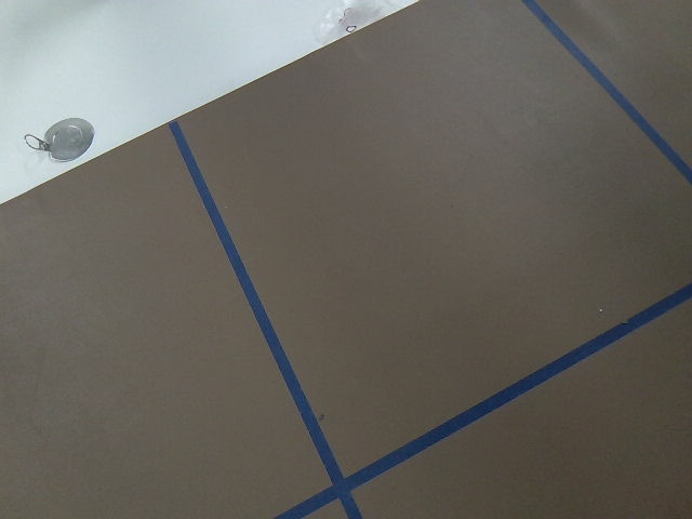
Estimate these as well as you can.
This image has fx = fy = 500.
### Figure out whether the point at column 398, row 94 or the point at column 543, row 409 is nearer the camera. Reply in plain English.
It's the point at column 543, row 409.

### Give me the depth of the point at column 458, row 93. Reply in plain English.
The depth is 51 centimeters.

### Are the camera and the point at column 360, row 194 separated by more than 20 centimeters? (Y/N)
Y

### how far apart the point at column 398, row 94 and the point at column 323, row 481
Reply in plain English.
Just about 37 centimeters.

